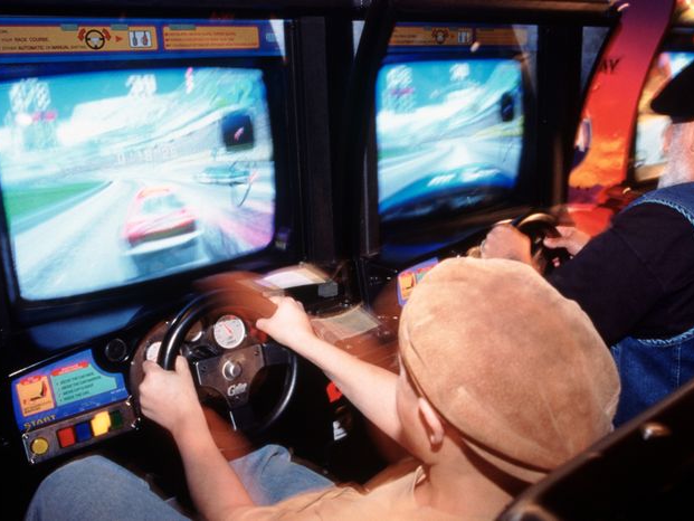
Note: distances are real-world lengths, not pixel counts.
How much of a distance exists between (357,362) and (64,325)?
746mm

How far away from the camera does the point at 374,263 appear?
2.09 metres

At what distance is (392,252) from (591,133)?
4.56 feet

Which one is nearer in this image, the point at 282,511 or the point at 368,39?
the point at 282,511

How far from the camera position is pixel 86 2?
1434 mm

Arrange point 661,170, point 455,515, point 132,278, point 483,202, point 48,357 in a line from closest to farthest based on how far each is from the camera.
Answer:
point 455,515, point 48,357, point 132,278, point 483,202, point 661,170

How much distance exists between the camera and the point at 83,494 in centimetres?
145

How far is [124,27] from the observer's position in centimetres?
157

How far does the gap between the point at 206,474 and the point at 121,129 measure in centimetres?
87

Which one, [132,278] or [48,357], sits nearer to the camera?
[48,357]

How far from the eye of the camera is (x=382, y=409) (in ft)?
5.18

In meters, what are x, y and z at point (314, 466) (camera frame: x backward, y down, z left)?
(-1.99, 0.63, 0.10)

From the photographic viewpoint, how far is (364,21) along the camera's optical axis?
1.78m

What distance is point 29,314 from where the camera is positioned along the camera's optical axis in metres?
1.61

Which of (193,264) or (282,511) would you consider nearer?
(282,511)

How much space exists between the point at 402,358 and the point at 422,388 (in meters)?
0.11

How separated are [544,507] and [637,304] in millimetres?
991

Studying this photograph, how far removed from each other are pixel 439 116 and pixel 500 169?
403 millimetres

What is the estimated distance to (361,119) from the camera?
188 cm

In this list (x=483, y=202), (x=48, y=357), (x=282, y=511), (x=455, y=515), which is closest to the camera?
(x=455, y=515)

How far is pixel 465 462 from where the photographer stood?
36.5 inches

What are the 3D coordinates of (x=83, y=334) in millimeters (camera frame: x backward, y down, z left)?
(-1640, 185, 655)

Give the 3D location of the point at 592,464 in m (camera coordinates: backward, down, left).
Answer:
(-0.65, 0.21, -0.25)
